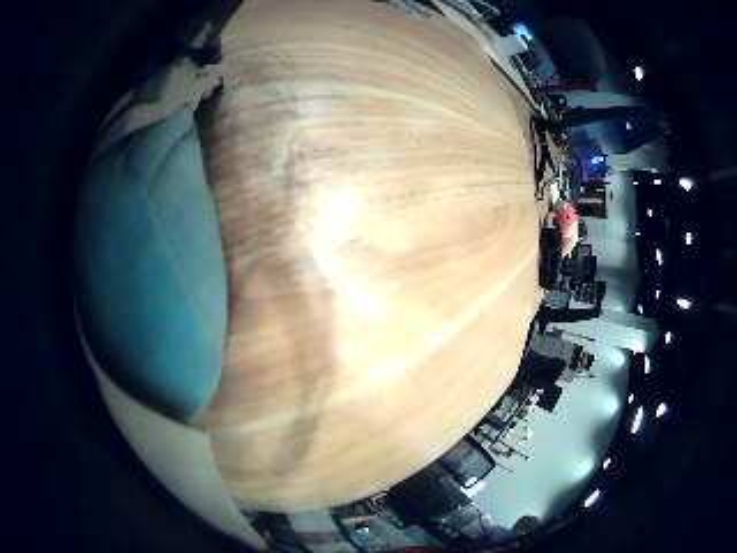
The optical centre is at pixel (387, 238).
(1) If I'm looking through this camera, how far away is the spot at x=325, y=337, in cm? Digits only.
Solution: 7.4
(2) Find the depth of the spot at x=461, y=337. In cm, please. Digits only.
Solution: 12.9
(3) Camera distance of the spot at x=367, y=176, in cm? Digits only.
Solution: 7.7
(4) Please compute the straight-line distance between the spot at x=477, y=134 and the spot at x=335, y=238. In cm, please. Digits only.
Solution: 14.9
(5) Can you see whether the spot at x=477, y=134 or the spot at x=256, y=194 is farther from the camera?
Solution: spot at x=477, y=134
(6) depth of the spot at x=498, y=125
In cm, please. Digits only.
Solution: 14.1
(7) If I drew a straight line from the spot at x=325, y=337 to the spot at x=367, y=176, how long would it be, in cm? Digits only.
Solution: 7.8
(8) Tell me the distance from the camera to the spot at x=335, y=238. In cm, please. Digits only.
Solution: 7.3
